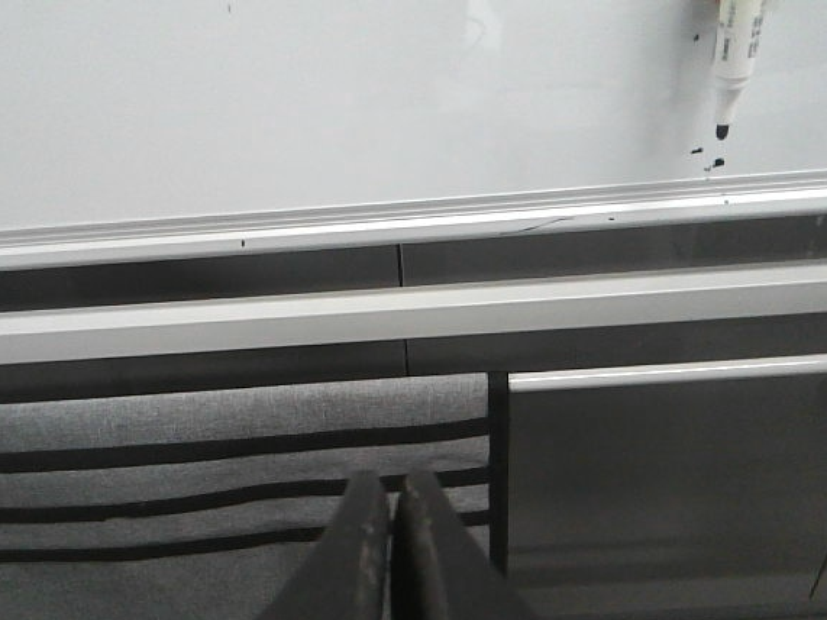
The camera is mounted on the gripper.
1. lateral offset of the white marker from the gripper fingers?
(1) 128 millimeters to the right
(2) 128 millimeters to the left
1
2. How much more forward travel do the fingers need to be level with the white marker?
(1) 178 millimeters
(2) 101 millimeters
1
